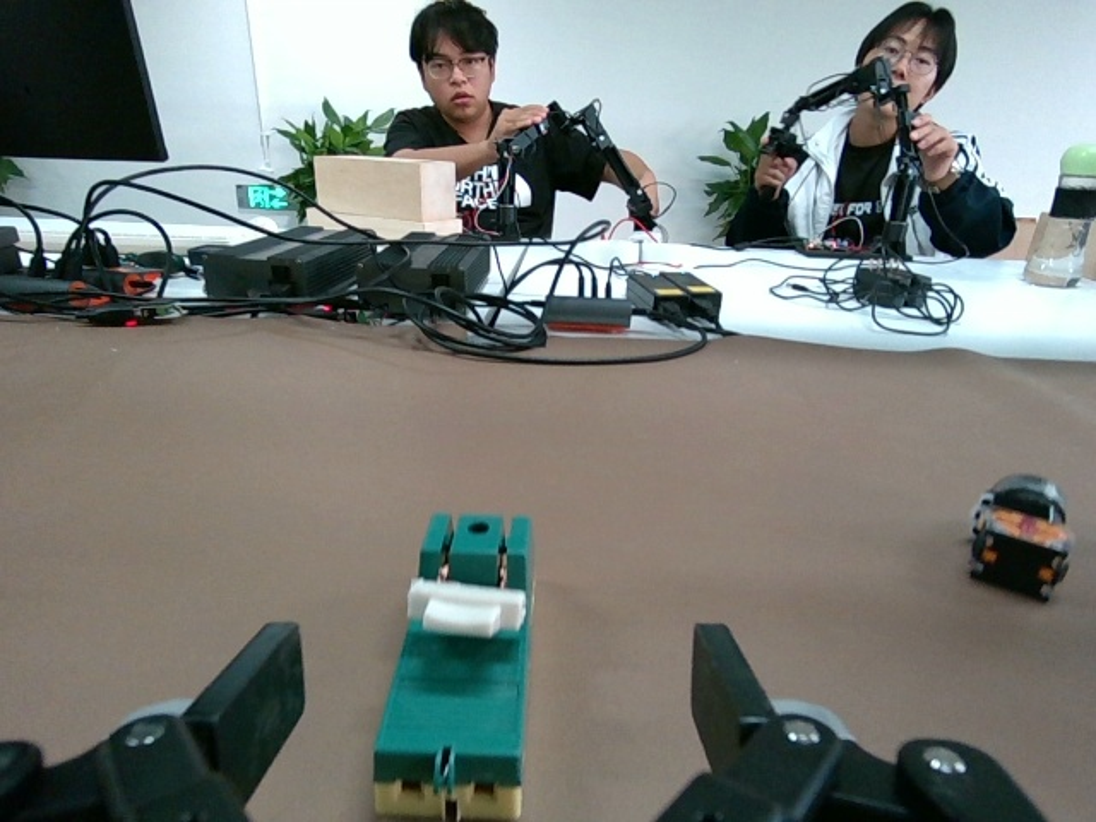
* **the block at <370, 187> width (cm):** 10
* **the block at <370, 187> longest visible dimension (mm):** 260
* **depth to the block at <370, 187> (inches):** 46
